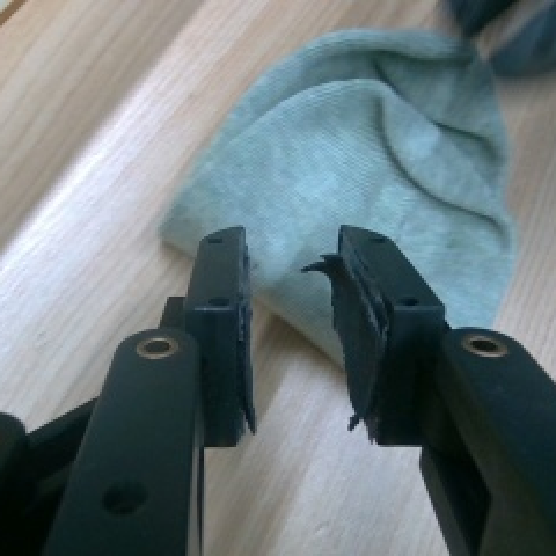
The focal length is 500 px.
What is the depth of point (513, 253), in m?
0.132
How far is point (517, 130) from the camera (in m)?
0.168
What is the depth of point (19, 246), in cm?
12.7
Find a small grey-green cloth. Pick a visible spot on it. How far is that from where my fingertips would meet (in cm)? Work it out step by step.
Where the fingertips would meet: pixel (302, 287), depth ≈ 11.2 cm
Small grey-green cloth: pixel (360, 140), depth ≈ 13.0 cm
Ahead = object depth - fingertip depth = 13.0 - 11.2 = 1.8 cm
Right of the fingertips ≈ 1.7 cm
Down from the fingertips ≈ -3.8 cm
Total distance = √(ahead² + right² + down²) = √(1.8² + 1.7² + (-3.8)²) = 4.5 cm
